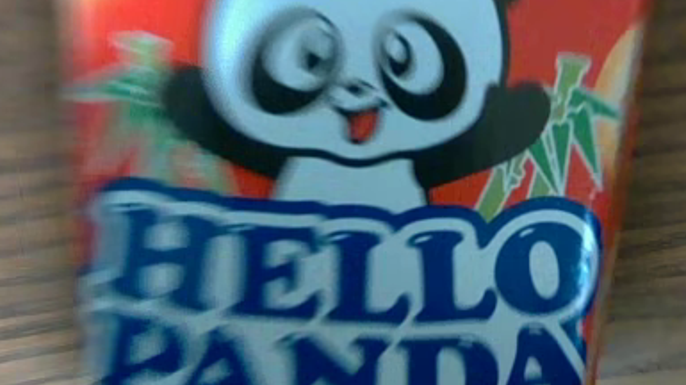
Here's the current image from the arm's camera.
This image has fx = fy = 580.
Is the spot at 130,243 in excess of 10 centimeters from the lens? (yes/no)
no

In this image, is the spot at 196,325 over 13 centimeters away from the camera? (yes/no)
no

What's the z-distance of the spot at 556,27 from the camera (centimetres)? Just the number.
6.2

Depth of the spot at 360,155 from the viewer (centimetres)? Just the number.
6.1

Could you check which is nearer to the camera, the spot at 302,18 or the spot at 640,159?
spot at 302,18

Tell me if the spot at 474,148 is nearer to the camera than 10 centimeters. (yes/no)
yes

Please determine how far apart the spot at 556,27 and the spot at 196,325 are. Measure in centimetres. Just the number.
5.0

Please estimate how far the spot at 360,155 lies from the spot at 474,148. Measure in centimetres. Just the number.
1.2

